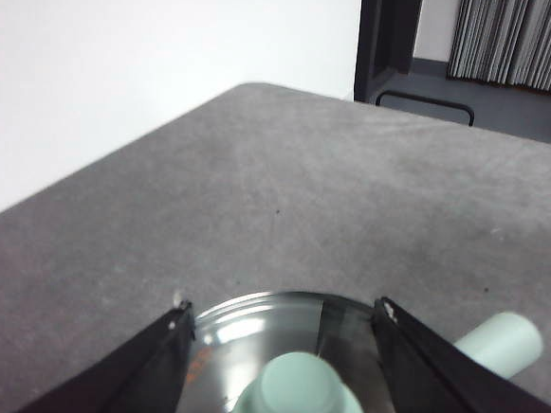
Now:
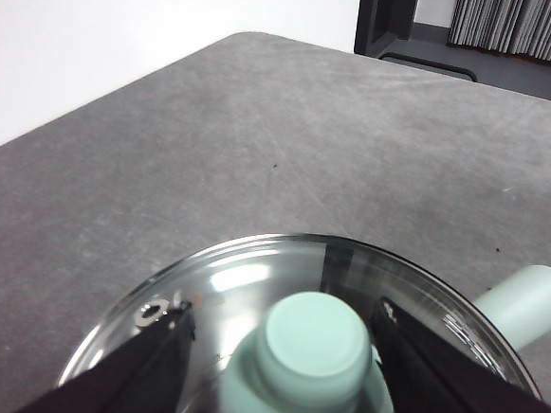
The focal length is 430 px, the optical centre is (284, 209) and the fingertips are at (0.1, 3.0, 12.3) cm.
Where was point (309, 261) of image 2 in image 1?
[307, 315]
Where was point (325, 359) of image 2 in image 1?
[307, 409]
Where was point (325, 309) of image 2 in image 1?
[308, 368]
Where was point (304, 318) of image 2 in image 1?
[292, 376]
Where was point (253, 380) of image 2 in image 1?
out of view
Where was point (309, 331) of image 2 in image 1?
[296, 386]
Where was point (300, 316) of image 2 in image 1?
[288, 374]
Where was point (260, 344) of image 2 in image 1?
[257, 395]
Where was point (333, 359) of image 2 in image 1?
[313, 409]
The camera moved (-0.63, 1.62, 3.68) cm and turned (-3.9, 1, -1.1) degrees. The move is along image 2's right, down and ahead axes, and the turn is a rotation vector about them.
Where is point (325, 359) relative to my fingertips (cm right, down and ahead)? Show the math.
Same point in image 1: (307, 409)
Lens distortion: small
Corrected for the turn = (307, 409) rotated by (3.9, -1, 1.1) degrees = (295, 375)
Disparity in x = 295 - 325 = -30 px
Pixels from centre = 295 - 284 = 11 px
Depth = (focal length * move right - pixels from centre * move ahead) / disparity = (430 * (-0.63) - 11 * 3.68) / (-30) = (-270.9 - 40.48) / (-30) = -311.38 / (-30) = 10.4 cm
Right of the camera = (x - centre x) * depth / focal length = (325 - 284) * 10.4 / 430 = 1.0 cm
Down from the camera = (y - centre y) * depth / focal length = (359 - 209) * 10.4 / 430 = 3.6 cm
From the fingertips = (right, down, depth) - fingertips = (1.0, 3.6, 10.4) - (0.1, 3.0, 12.3) = (0.9, 0.6, -1.9) cm
Would the fingertips close on that exact spot? yes
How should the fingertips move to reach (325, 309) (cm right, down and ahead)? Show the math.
Same point in image 1: (308, 368)
Lens distortion: small
Corrected for the turn = (308, 368) rotated by (3.9, -1, 1.1) degrees = (297, 336)
Disparity in x = 297 - 325 = -28 px
Pixels from centre = 297 - 284 = 13 px
Depth = (focal length * move right - pixels from centre * move ahead) / disparity = (430 * (-0.63) - 13 * 3.68) / (-28) = (-270.9 - 47.84) / (-28) = -318.74 / (-28) = 11.4 cm
Right of the camera = (x - centre x) * depth / focal length = (325 - 284) * 11.4 / 430 = 1.1 cm
Down from the camera = (y - centre y) * depth / focal length = (309 - 209) * 11.4 / 430 = 2.7 cm
From the fingertips = (right, down, depth) - fingertips = (1.1, 2.7, 11.4) - (0.1, 3.0, 12.3) = (1.0, -0.3, -0.9) cm
Would the fingertips close on that exact spot? yes
